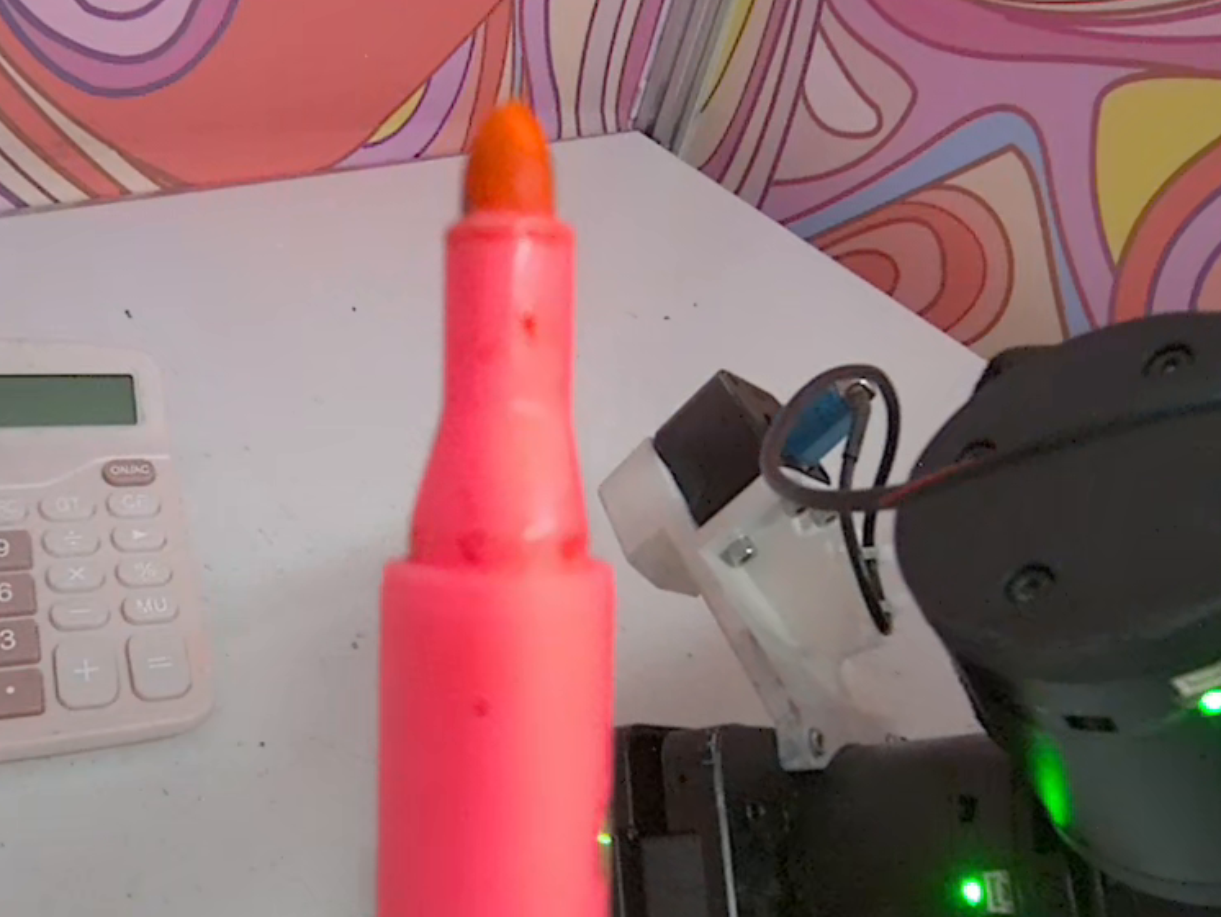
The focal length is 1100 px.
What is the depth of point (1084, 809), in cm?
16.1
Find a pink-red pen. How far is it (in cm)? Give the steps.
Location: (495, 680)
Endpoints: (378, 829), (605, 832)
Size in pixels = sqrt((605 - 378)^2 + (832 - 829)^2) = 227 px
Actual size: about 1.4 cm
Distance = focal length * actual size / size in pixels = 1100 * 1.4 / 227 = 6.8 cm
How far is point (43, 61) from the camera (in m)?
0.547
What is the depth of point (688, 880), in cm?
21.8
